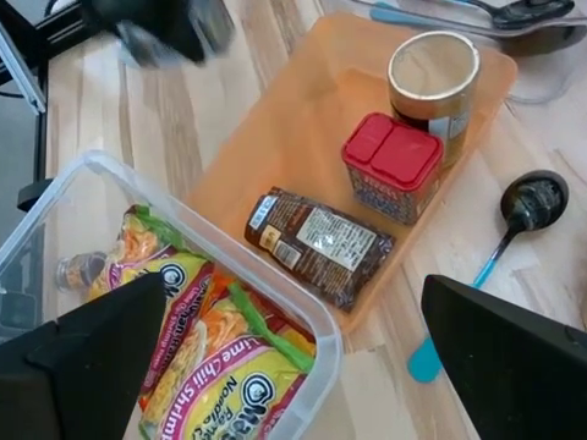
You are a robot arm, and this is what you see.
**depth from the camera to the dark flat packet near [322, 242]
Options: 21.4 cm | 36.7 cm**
36.7 cm

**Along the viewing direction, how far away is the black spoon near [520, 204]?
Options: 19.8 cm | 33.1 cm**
33.1 cm

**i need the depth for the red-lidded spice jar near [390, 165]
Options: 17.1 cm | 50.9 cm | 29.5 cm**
29.5 cm

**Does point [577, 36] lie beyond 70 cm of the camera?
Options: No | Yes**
No

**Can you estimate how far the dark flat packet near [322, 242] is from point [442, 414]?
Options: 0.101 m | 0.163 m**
0.163 m

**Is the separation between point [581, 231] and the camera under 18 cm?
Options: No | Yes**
No

